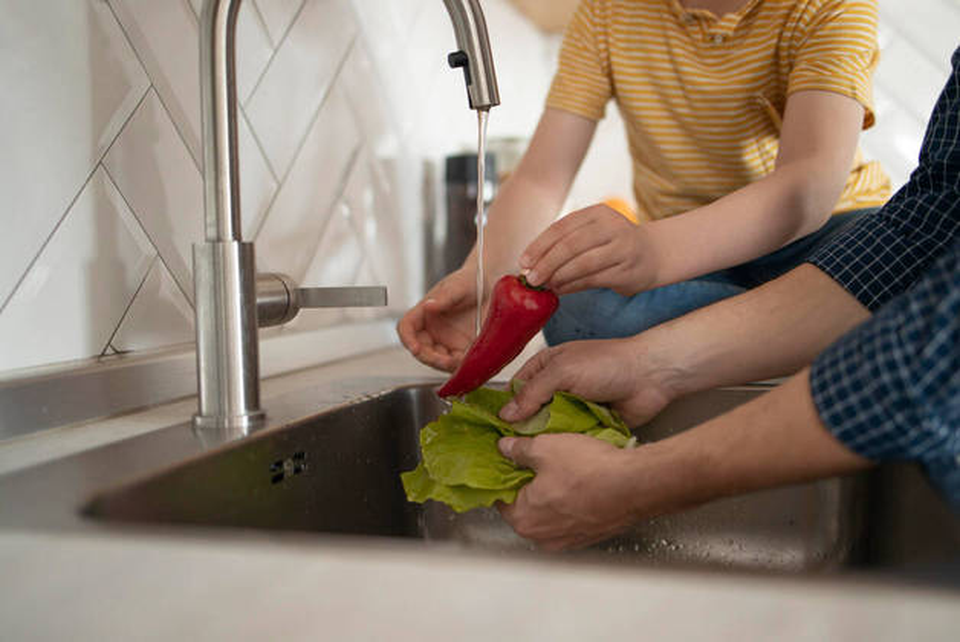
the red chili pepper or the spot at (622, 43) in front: the red chili pepper
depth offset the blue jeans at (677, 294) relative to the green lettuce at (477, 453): 295 mm
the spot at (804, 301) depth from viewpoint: 1132 mm
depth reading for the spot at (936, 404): 786 mm
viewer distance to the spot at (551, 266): 1098 mm
